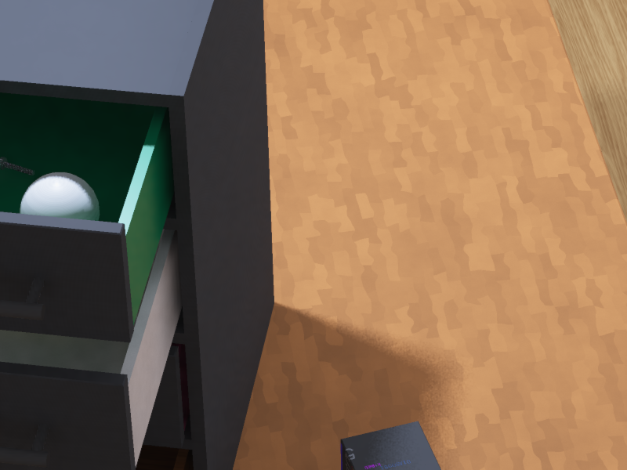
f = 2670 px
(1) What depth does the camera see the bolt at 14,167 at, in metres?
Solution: 1.98 m
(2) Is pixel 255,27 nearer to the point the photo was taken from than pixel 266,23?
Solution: yes
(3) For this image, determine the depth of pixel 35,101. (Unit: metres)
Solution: 2.05 m
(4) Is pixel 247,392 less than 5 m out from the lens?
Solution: yes
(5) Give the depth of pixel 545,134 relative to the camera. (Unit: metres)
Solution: 2.58 m
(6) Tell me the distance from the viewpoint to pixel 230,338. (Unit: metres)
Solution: 2.17 m
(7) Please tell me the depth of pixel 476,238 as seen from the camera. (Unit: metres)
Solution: 2.47 m
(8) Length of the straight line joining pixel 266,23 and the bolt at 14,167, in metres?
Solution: 0.77 m
